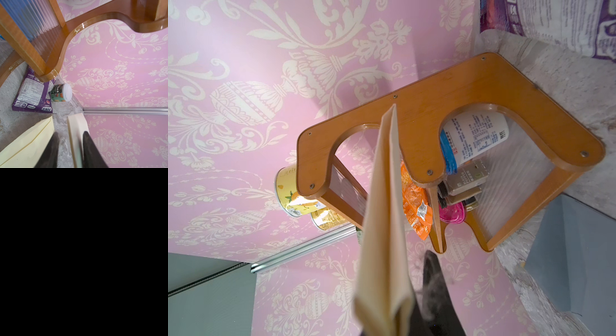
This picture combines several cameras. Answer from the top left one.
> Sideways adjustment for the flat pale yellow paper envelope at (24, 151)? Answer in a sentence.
That's 0.123 meters left.
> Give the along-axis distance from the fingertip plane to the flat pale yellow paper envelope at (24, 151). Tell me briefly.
0.085 meters along the approach axis.
